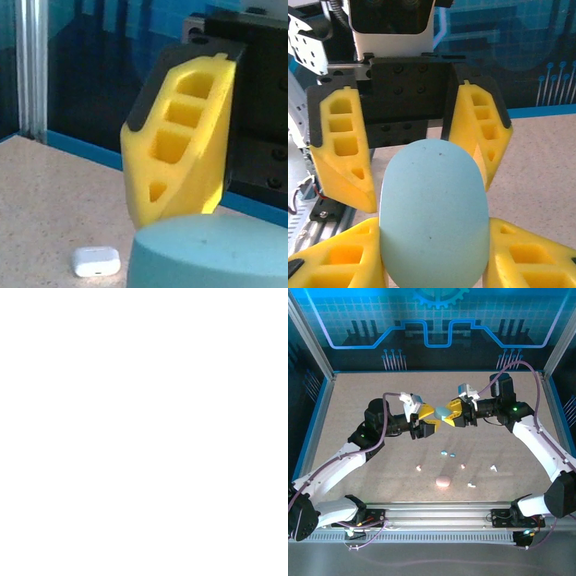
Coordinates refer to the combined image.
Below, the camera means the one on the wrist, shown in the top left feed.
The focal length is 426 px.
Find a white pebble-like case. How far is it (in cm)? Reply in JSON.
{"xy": [95, 259], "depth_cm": 53.0}
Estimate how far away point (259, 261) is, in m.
0.075
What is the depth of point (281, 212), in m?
0.761
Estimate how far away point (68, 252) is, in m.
0.564
